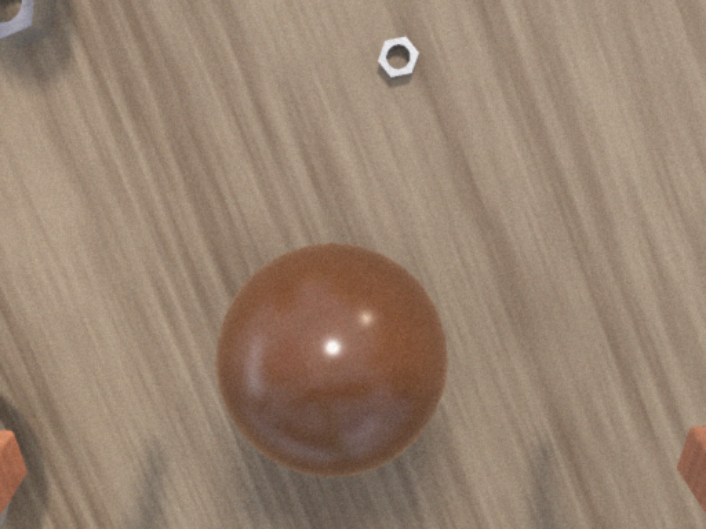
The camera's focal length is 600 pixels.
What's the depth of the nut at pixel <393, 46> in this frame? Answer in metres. Along the camera's viewing axis, the nut at pixel <393, 46> is 0.163 metres out.
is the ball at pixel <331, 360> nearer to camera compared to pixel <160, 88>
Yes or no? Yes
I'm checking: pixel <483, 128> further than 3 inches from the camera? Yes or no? Yes
